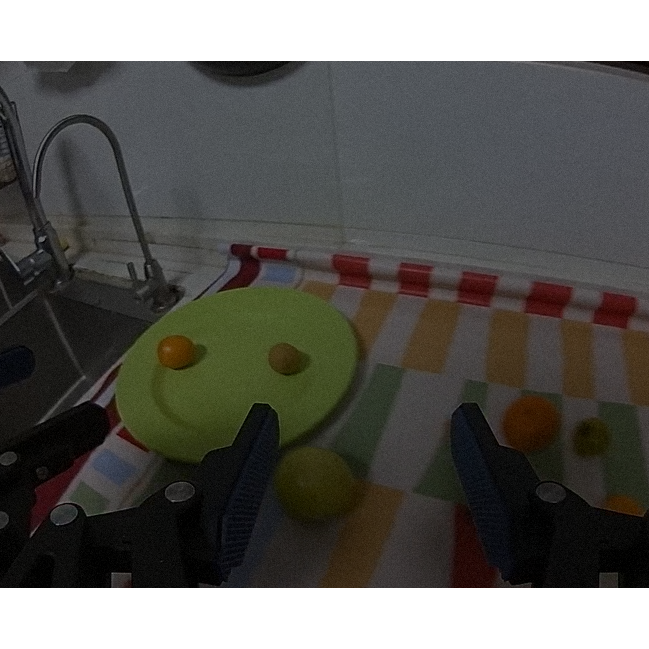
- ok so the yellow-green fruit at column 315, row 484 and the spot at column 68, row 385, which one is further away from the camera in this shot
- the spot at column 68, row 385
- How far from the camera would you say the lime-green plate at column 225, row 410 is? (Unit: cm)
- 33.0 centimetres
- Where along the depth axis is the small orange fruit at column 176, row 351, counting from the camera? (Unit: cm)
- 36.2 centimetres
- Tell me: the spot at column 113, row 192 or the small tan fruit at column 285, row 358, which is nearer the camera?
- the small tan fruit at column 285, row 358
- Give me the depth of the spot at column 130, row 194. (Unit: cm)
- 41.8 centimetres
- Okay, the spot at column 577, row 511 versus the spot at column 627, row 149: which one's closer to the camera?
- the spot at column 577, row 511
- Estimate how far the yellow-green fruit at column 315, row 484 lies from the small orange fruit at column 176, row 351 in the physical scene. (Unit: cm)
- 19.6 centimetres
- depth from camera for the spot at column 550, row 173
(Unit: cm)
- 31.9 centimetres
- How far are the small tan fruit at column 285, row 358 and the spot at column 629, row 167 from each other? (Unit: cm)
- 35.4 centimetres
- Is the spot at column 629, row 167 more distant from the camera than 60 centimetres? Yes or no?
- no
